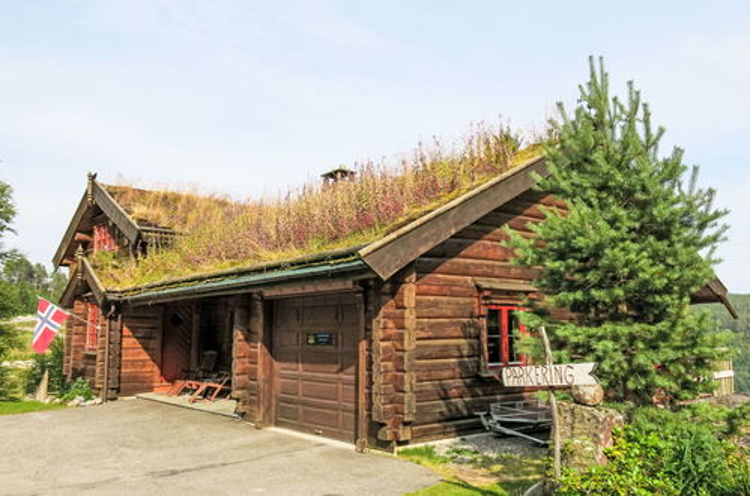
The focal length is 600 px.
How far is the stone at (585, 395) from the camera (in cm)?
571.9
